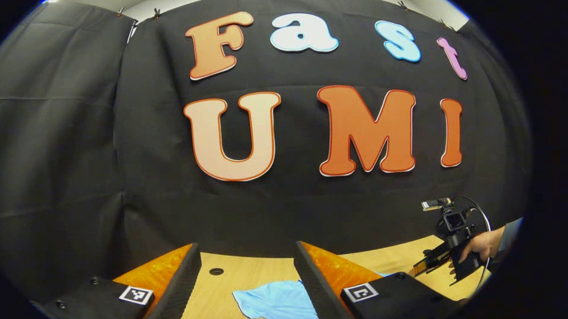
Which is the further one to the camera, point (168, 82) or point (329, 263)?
point (168, 82)

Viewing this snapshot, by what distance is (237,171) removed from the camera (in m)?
0.615

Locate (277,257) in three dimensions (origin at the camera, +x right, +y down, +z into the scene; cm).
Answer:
(-0.9, 44.8, 68.0)

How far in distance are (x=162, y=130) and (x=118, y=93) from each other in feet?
1.018

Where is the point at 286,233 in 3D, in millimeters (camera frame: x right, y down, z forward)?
(19, 304, 652)

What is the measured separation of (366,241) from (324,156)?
43.7 centimetres

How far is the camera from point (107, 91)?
47.8 cm

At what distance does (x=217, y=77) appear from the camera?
0.598m

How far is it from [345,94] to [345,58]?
0.170 meters

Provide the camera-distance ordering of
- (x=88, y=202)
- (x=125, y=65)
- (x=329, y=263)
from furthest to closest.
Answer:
(x=125, y=65) > (x=88, y=202) > (x=329, y=263)

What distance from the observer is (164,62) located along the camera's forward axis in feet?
1.933

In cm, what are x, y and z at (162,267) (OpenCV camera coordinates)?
(-7.6, 8.4, 8.9)

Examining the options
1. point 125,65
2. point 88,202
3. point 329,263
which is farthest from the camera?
point 125,65

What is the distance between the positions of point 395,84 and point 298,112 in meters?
0.426

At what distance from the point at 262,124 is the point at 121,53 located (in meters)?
0.794

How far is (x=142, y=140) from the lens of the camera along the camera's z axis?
0.571 meters

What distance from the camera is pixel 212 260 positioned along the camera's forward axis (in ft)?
2.092

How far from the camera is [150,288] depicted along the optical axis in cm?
6.2

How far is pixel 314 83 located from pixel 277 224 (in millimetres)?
568

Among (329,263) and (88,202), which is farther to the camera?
(88,202)

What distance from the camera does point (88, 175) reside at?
0.399m

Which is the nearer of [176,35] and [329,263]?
[329,263]

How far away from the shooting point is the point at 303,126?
1.980ft
